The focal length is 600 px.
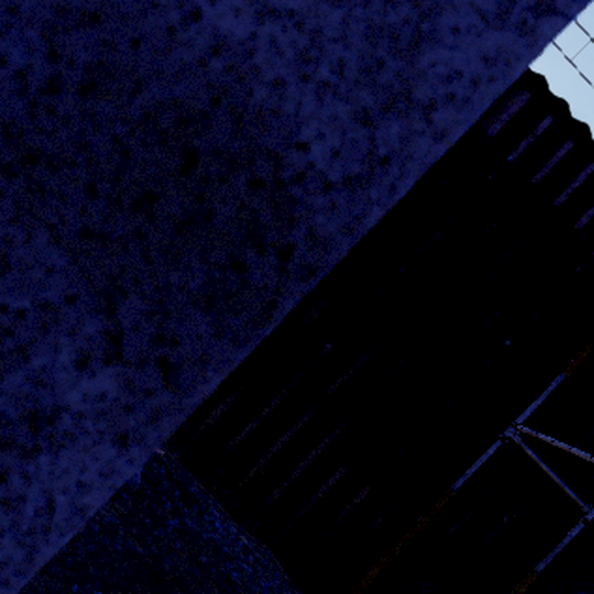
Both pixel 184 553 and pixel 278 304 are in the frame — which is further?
pixel 184 553

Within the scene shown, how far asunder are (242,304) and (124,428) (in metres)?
0.12

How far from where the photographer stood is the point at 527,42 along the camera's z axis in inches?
17.7

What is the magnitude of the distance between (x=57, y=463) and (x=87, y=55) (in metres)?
0.28

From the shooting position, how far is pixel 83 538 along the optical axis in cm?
786

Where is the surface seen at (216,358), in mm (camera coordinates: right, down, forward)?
(-58, 46, 426)

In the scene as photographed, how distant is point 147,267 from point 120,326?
0.05 metres

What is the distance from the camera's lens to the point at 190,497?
8691 mm

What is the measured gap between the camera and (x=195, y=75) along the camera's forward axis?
430mm

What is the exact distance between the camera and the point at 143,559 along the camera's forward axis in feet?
26.3

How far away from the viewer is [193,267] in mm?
426

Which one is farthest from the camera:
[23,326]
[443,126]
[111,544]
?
[111,544]

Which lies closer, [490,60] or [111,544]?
[490,60]

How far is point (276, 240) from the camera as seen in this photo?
0.43 meters

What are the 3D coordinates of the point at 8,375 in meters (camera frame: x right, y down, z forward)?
(-0.20, 0.06, 0.41)

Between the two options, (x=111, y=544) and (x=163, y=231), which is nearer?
(x=163, y=231)

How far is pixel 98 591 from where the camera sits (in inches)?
141

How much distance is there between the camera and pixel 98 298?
0.42 metres

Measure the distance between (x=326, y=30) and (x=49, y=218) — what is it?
23 cm

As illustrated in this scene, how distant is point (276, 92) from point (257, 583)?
370 inches

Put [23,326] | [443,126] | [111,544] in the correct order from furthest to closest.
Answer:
[111,544] > [443,126] > [23,326]

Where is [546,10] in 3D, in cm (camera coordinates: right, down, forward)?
(18, -20, 45)

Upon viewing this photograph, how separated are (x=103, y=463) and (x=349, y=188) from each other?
263 millimetres
